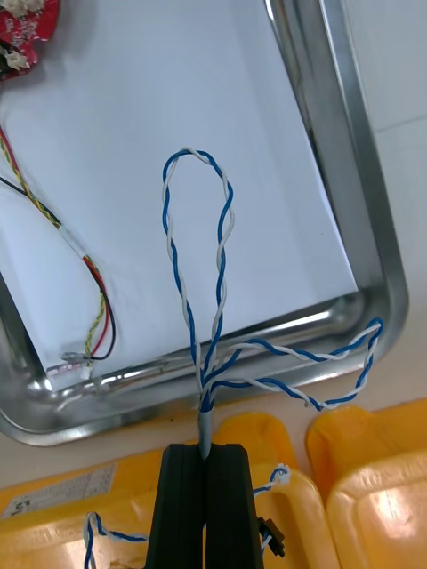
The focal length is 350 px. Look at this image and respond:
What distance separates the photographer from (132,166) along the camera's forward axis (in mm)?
214

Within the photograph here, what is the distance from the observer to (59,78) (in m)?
0.21

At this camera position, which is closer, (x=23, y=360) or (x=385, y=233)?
(x=385, y=233)

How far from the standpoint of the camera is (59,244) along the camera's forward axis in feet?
0.73

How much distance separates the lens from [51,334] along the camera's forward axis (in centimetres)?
23.3

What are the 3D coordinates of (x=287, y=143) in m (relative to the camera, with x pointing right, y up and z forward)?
(0.049, 0.084, 0.208)

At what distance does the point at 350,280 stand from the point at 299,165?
0.08 m

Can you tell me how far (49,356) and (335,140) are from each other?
222 millimetres

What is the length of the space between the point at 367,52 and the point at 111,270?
200 millimetres

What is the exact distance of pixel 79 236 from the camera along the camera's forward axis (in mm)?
222

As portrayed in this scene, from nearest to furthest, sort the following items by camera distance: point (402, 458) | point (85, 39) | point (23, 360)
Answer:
point (402, 458), point (85, 39), point (23, 360)

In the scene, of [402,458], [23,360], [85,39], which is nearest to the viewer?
[402,458]

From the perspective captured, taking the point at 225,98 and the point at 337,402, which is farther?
the point at 337,402

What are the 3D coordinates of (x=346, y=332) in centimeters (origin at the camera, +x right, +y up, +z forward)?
(8.4, -2.8, 20.8)

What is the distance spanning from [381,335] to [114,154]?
188 mm

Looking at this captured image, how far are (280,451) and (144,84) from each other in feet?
0.75

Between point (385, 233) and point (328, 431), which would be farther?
point (328, 431)

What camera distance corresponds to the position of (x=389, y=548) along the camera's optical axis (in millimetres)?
247

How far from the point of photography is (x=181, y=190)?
21.5 centimetres

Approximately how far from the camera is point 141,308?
227 mm

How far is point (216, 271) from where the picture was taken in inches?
8.71

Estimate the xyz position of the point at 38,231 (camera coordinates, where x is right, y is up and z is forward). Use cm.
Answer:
(-10.6, 3.4, 22.2)

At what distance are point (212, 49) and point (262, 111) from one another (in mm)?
46
